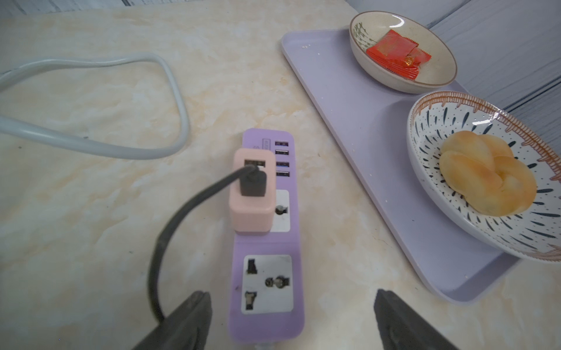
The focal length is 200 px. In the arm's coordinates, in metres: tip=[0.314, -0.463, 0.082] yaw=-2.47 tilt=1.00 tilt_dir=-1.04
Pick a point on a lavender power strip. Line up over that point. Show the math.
Lavender power strip: pixel (266, 273)
Spot straight below the gripper: (270, 292)
Error right in the image ≈ -0.003 m
Error up in the image ≈ 0.012 m
Image right, in the arm's axes = (cos(yaw), sin(yaw)) = (cos(-2.47), sin(-2.47)) = (-0.783, -0.622)
Image up, in the arm's axes = (-sin(yaw), cos(yaw)) = (0.622, -0.783)
Move = error right × image right + error up × image up = -0.003 × (-0.783, -0.622) + 0.012 × (0.622, -0.783) = (0.010, -0.008) m
Target = tip + move = (0.314, -0.463) + (0.010, -0.008) = (0.324, -0.471) m
Length of the move = √(0.010² + (-0.008)²) = 0.013 m
Lined up to begin with (within 0.02 m)? 0.013 < 0.02, so yes
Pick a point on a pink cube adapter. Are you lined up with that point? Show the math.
Pink cube adapter: pixel (252, 213)
Spot straight below the gripper: (270, 292)
Error right in the image ≈ -0.017 m
Error up in the image ≈ 0.039 m
Image right, in the arm's axes = (cos(yaw), sin(yaw)) = (cos(-2.47), sin(-2.47)) = (-0.783, -0.622)
Image up, in the arm's axes = (-sin(yaw), cos(yaw)) = (0.622, -0.783)
Move = error right × image right + error up × image up = -0.017 × (-0.783, -0.622) + 0.039 × (0.622, -0.783) = (0.038, -0.020) m
Target = tip + move = (0.314, -0.463) + (0.038, -0.020) = (0.352, -0.483) m
Length of the move = √(0.038² + (-0.020)²) = 0.043 m
Lined up (within 0.02 m)? 0.043 ≥ 0.02, so no
